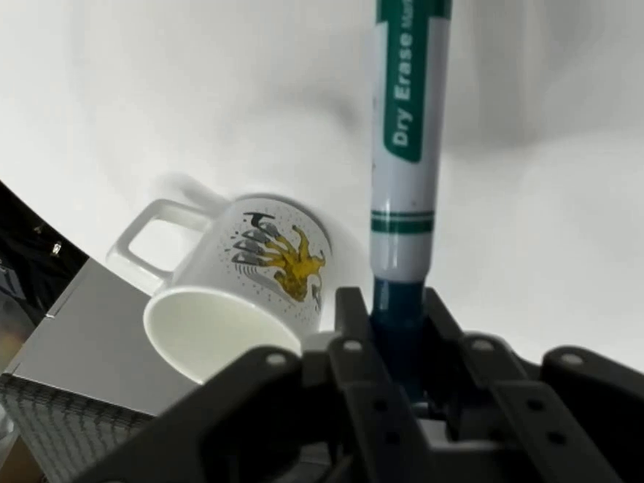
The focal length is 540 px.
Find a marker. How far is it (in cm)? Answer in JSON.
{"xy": [410, 30], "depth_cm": 11.5}
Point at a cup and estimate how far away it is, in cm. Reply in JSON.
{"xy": [258, 267], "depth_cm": 28.1}
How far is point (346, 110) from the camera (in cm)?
27.7
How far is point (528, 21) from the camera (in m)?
0.228
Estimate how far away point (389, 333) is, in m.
0.142
